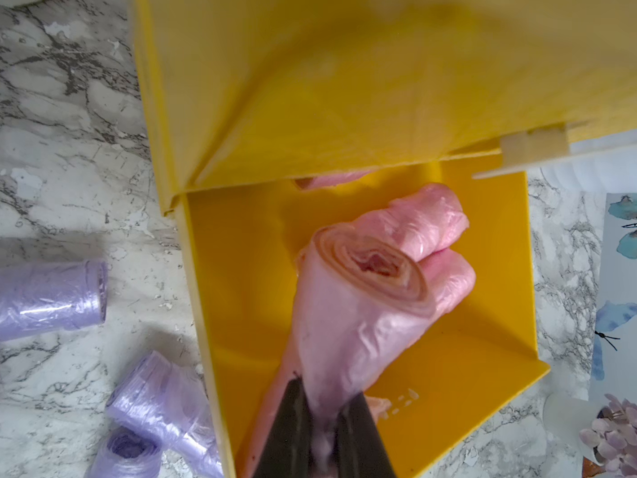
do i go right to grab the open drawer located at [474, 343]?
Yes.

How far forward until the jaws are level with the open drawer located at [474, 343]? (in centimetres) Leave out the unit.
7.9

